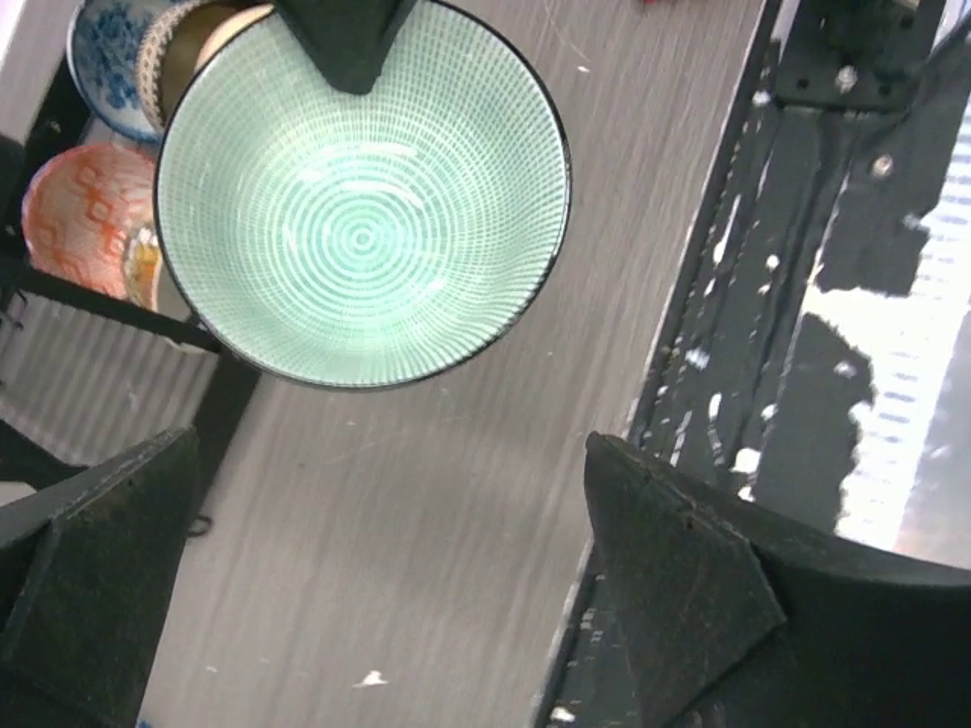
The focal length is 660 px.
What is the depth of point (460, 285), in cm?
19.9
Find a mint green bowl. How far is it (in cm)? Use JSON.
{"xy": [361, 213], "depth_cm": 21.5}
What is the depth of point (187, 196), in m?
0.19
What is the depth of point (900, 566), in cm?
7.3
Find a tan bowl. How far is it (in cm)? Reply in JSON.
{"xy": [188, 34], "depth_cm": 42.6}
